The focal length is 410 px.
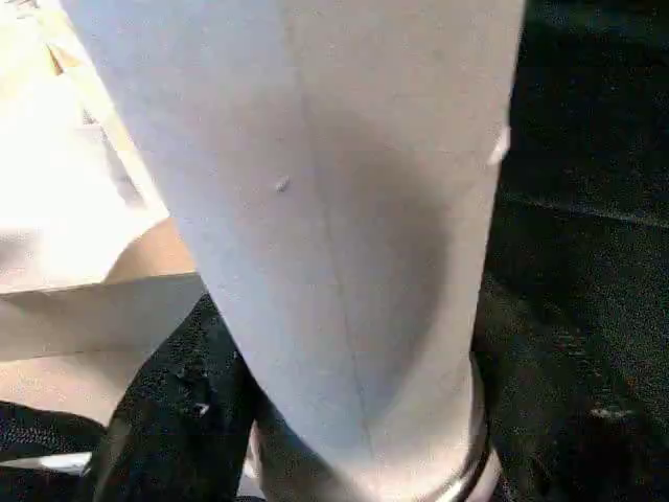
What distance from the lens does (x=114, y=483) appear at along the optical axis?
0.186ft

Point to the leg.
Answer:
(335,209)
